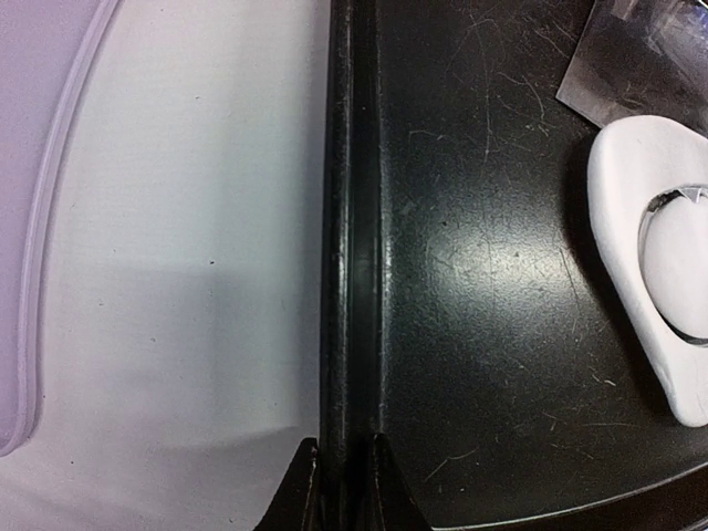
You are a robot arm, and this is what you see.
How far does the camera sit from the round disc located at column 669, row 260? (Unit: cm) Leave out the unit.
10
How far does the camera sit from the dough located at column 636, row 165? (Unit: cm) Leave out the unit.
10
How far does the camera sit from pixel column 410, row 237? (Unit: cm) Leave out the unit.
11
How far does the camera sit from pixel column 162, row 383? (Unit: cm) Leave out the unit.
10
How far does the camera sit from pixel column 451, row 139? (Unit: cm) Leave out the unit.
11
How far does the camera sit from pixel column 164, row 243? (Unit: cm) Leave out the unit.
11
